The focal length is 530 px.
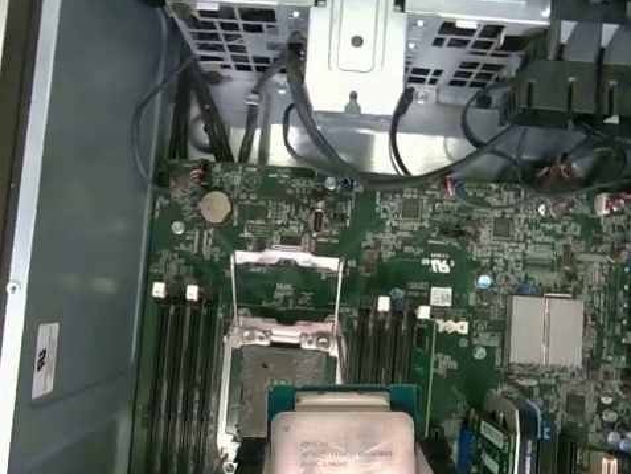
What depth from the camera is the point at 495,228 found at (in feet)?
1.08

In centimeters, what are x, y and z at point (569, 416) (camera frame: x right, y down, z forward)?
(15.7, 11.1, 31.8)

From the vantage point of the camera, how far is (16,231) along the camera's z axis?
184mm

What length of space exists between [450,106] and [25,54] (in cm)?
25.6

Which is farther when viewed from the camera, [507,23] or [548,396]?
[548,396]

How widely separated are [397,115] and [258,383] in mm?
191

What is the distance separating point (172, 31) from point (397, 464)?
0.30 metres

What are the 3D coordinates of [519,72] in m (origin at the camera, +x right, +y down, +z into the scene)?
(0.108, -0.088, 0.282)

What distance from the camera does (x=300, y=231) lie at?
333mm

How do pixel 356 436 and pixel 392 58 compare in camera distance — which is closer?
pixel 356 436

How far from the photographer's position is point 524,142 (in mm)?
328

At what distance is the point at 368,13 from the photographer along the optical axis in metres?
0.26

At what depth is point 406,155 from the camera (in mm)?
349

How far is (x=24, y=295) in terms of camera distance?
0.18 meters

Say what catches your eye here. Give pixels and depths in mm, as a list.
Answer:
- cpu cover [287, 281]: 329 mm

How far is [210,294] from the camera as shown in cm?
31.8

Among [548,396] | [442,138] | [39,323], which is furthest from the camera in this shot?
[442,138]

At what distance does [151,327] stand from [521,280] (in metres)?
0.23
